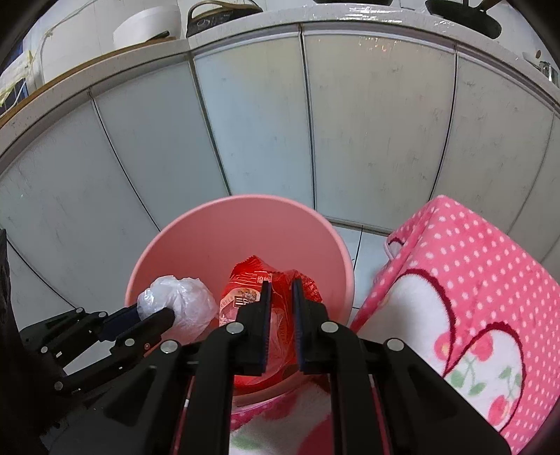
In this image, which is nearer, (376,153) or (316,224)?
(316,224)

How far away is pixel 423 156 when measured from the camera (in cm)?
48.3

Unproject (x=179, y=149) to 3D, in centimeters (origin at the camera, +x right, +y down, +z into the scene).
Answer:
(-32.8, -26.5, 60.7)

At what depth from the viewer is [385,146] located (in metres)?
0.520

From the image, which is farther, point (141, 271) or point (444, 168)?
point (444, 168)

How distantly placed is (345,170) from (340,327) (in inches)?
24.68

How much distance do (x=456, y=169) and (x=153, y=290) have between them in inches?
28.13

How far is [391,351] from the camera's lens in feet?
0.197

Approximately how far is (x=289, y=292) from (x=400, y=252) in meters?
0.182

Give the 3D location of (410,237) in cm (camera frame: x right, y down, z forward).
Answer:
(15.8, 0.7, 22.9)

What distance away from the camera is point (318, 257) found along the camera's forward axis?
0.227m

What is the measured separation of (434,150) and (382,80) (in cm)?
23.8

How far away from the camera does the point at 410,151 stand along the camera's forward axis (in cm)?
49.3

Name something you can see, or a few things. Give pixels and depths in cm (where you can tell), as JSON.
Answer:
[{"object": "white cooker", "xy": [147, 25]}, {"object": "red snack wrapper", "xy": [244, 290], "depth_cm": 12.4}, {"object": "crumpled clear plastic bag", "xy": [182, 300]}, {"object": "pink bin", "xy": [196, 252], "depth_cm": 27.1}]

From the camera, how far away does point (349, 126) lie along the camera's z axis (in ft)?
1.724

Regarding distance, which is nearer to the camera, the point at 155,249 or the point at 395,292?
the point at 395,292

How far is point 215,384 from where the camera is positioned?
1.89 inches

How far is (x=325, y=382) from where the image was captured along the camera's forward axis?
11.2cm
